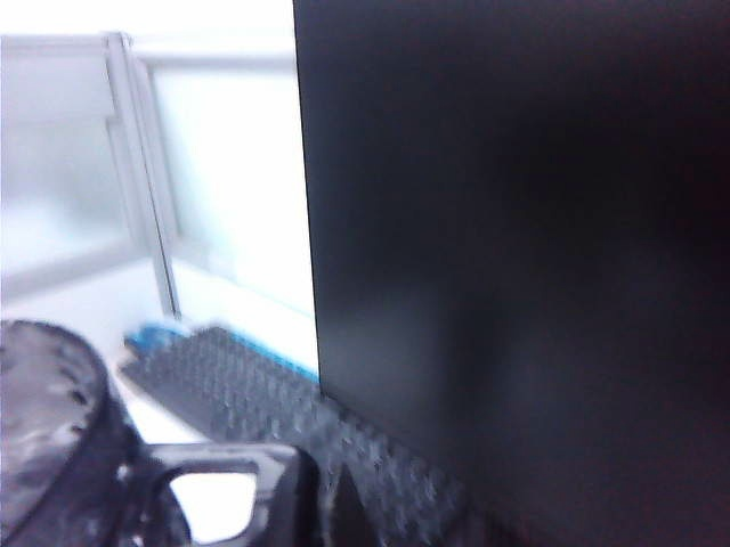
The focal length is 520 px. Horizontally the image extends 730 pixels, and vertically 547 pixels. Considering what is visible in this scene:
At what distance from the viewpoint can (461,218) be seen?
0.279m

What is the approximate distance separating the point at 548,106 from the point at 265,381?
0.444 m

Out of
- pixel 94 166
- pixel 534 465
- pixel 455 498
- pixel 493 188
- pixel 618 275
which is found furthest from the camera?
pixel 94 166

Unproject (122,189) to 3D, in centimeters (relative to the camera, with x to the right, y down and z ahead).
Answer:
(-34.3, -11.3, 71.9)

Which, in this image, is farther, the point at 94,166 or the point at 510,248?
the point at 94,166

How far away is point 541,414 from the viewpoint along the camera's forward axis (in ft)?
0.925

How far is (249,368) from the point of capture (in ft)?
1.973

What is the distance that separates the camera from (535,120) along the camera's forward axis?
0.235 m

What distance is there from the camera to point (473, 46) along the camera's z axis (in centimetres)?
24.5

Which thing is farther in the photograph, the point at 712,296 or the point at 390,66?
the point at 390,66

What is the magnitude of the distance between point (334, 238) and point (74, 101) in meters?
0.480

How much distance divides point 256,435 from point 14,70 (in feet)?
1.621

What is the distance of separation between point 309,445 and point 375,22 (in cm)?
35.8

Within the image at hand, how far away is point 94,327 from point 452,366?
60.5cm

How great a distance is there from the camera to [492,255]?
0.272 metres

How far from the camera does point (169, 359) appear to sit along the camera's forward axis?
2.065 feet

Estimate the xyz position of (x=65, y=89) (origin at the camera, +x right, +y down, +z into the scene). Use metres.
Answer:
(-0.371, -0.222, 0.632)

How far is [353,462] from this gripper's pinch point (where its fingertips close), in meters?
0.381

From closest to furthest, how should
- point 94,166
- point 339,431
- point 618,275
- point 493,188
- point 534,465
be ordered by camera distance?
point 618,275
point 493,188
point 534,465
point 339,431
point 94,166

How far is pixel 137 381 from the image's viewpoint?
0.592m

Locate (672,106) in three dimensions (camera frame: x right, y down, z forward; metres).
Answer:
(0.113, -0.062, 0.196)

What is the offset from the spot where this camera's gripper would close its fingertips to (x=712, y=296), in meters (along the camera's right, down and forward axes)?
(0.144, -0.027, 0.110)

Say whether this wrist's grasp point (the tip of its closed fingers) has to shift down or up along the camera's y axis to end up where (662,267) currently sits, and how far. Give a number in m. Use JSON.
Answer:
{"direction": "up", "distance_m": 0.039}

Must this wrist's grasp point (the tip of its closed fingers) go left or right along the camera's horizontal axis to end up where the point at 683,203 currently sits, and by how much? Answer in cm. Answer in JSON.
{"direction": "right", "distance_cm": 13.0}

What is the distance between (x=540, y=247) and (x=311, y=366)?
1.316 ft

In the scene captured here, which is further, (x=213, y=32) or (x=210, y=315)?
(x=210, y=315)

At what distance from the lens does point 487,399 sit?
30.6cm
